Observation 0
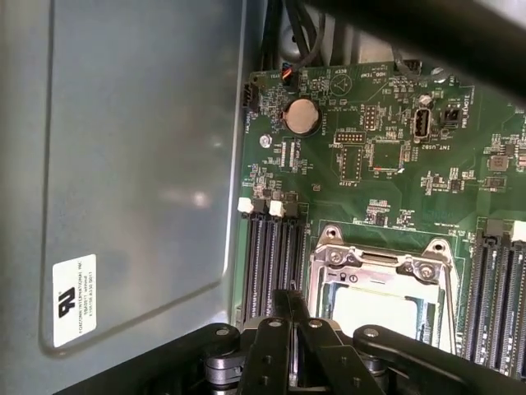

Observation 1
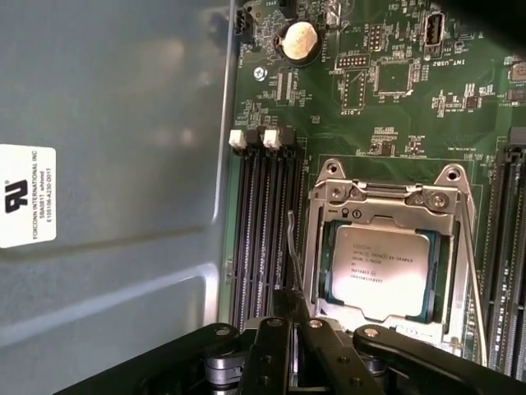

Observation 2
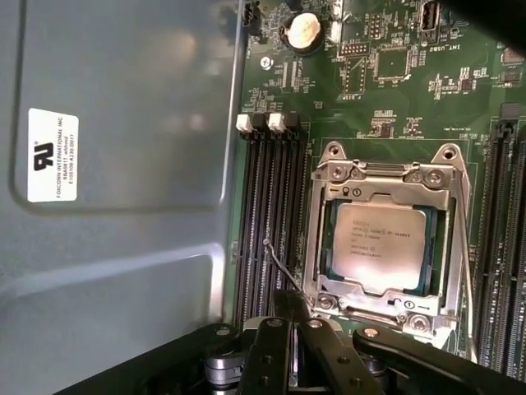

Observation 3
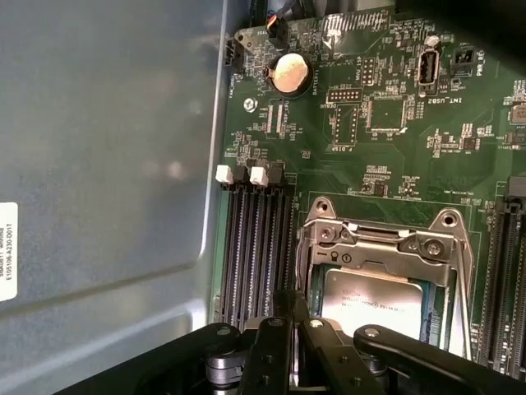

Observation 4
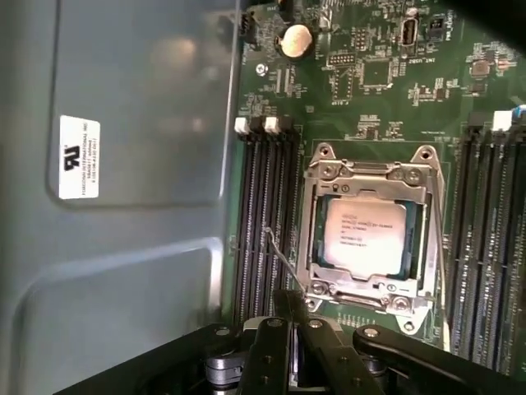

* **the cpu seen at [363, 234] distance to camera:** 17.9 centimetres
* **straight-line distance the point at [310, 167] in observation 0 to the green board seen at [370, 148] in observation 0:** 3.5 centimetres
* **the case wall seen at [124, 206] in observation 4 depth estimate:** 14.2 centimetres
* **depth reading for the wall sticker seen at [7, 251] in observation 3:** 9.7 centimetres
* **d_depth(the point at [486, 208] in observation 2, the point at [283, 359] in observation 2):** 5.6 centimetres
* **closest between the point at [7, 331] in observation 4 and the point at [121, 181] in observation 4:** The point at [7, 331] in observation 4
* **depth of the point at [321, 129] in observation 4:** 19.6 centimetres
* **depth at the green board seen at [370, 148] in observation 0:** 17.7 centimetres
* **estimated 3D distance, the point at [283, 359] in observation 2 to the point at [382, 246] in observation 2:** 9.0 centimetres
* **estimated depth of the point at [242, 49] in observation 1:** 18.9 centimetres
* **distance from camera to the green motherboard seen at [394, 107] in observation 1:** 15.6 centimetres
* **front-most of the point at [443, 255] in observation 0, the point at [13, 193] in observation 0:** The point at [13, 193] in observation 0
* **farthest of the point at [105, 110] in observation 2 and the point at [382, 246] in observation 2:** The point at [382, 246] in observation 2
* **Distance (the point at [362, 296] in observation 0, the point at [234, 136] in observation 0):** 12.0 centimetres
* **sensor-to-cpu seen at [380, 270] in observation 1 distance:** 15.2 centimetres
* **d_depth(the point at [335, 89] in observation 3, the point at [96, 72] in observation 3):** 4.1 centimetres
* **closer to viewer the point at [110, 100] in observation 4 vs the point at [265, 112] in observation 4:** The point at [110, 100] in observation 4
